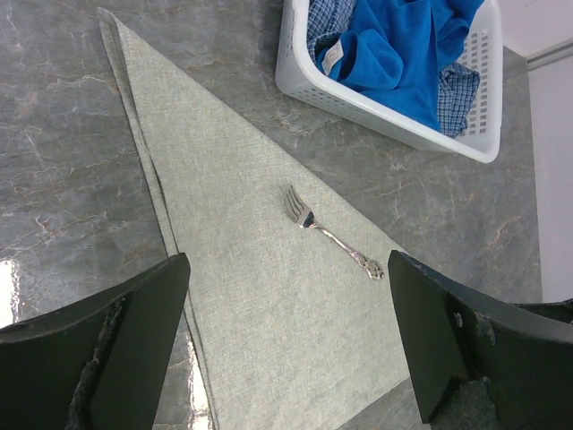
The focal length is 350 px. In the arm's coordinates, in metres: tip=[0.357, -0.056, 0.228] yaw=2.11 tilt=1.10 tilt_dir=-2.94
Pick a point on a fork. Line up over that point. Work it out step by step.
Fork: at (301, 214)
Where the gripper would land: (167, 259)
Error right in the picture ≈ 0.150 m
Error up in the picture ≈ 0.051 m
Picture right, in the arm's axes = (cos(yaw), sin(yaw)) = (cos(2.11), sin(2.11)) = (-0.513, 0.858)
Picture up, in the arm's axes = (-sin(yaw), cos(yaw)) = (-0.858, -0.513)
Move = error right × picture right + error up × picture up = 0.150 × (-0.513, 0.858) + 0.051 × (-0.858, -0.513) = (-0.121, 0.103) m
Target = tip + move = (0.357, -0.056) + (-0.121, 0.103) = (0.236, 0.047) m
Distance to move = √((-0.121)² + 0.103²) = 0.159 m
Lined up already (within 0.02 m)? 0.159 ≥ 0.02, so no
